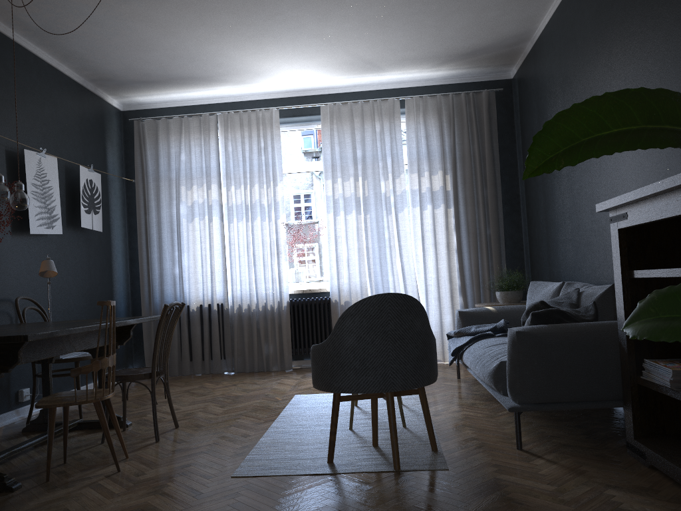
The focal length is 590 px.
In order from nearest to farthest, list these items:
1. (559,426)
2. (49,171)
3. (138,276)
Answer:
1. (559,426)
2. (49,171)
3. (138,276)

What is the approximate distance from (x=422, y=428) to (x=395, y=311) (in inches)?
41.4

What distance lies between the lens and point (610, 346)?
280 cm

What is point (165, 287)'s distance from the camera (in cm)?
634

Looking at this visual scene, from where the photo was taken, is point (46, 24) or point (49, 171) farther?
point (49, 171)

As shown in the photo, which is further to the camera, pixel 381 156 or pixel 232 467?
pixel 381 156

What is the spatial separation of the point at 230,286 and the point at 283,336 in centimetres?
78

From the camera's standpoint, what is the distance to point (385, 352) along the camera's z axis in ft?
8.84

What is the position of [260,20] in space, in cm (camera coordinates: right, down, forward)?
(-64, -195, 469)

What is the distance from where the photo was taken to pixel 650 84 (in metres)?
3.18

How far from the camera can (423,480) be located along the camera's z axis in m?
2.54

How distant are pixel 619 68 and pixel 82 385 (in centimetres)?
500

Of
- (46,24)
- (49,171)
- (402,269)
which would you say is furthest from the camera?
(402,269)

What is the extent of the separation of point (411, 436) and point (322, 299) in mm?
3078

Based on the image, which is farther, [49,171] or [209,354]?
[209,354]

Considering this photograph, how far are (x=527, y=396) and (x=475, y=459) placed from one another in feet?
1.31

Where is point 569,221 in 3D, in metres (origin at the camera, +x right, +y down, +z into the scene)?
(1.82, -0.35, 4.69)

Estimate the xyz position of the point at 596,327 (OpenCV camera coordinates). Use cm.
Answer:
(125, 30, 287)

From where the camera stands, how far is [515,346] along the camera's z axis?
2.87 metres

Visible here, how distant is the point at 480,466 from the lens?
2671 millimetres

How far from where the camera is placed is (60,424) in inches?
155

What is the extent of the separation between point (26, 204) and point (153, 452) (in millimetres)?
1681

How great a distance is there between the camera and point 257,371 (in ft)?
20.2
